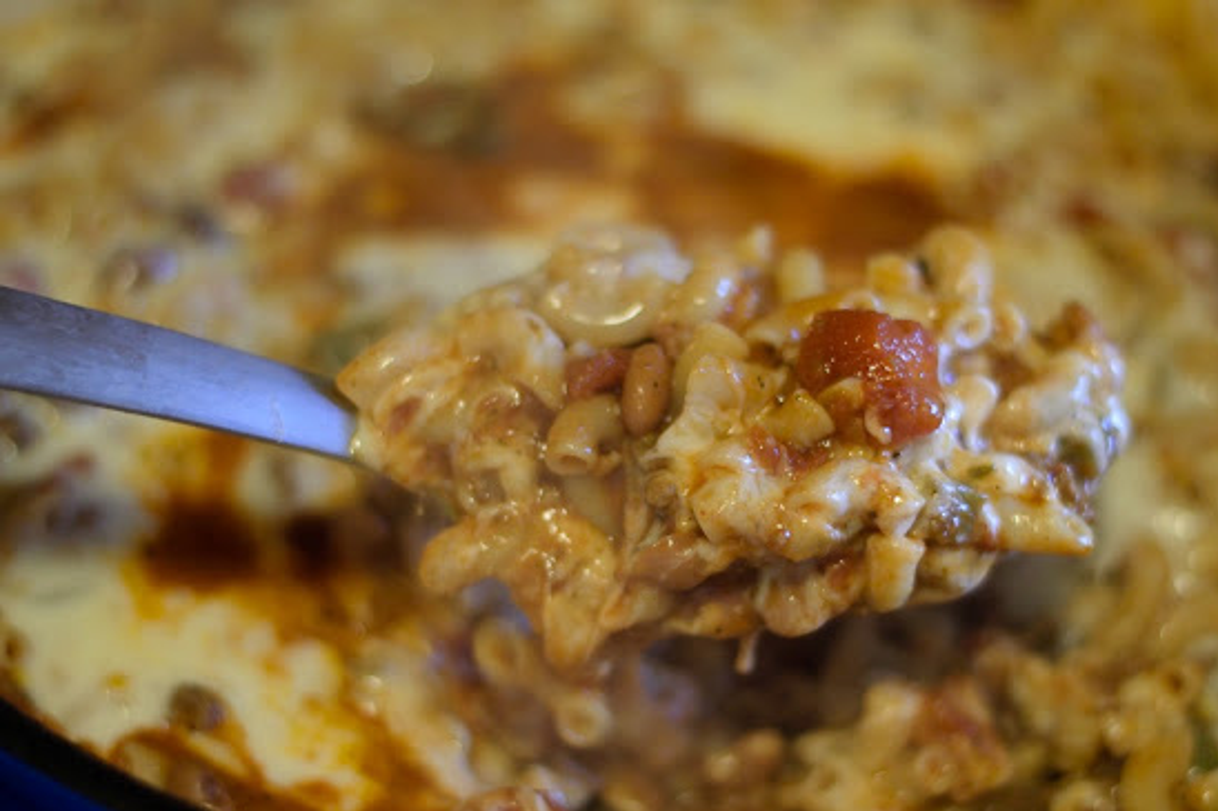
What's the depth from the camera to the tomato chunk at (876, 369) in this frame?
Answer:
about 28.1 cm
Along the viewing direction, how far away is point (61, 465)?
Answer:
about 32.6 cm
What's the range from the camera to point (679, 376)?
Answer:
about 29.2 cm
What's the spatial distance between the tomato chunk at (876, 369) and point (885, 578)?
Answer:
about 2.8 cm
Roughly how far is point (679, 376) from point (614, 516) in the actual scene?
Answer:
about 2.2 cm
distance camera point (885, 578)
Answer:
about 28.1 cm
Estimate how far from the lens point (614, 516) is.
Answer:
about 29.6 cm
